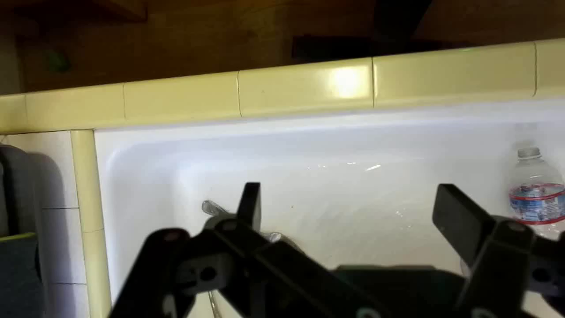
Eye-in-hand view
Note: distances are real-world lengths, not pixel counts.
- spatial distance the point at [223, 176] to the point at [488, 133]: 43.1 centimetres
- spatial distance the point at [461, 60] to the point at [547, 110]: 10.8 centimetres
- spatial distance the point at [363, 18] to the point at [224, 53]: 60.2 centimetres
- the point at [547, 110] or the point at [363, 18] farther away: The point at [363, 18]
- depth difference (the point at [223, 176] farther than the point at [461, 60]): 26.2 centimetres
